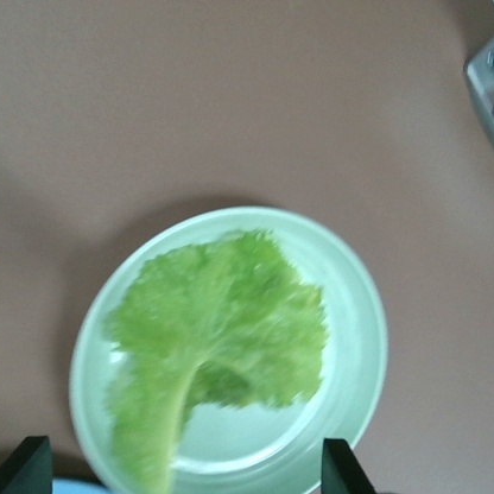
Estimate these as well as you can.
Q1. If the camera had to face the mint plate at column 354, row 393 squarely, which way would it rotate, right or left?
A1. right

Q2. Would cropping away the left half of this picture keep the part of the mint plate at column 354, row 393 in view?
A2. yes

